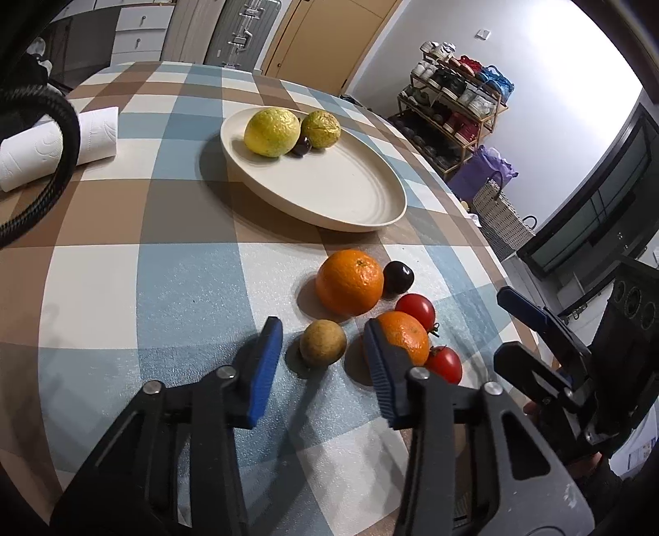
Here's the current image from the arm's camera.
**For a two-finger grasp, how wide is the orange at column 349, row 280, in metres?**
approx. 0.039 metres

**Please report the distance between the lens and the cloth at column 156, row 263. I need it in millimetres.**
approx. 126 millimetres

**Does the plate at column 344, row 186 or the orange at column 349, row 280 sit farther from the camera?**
the plate

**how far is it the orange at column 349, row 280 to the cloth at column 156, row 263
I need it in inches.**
approx. 4.5 inches

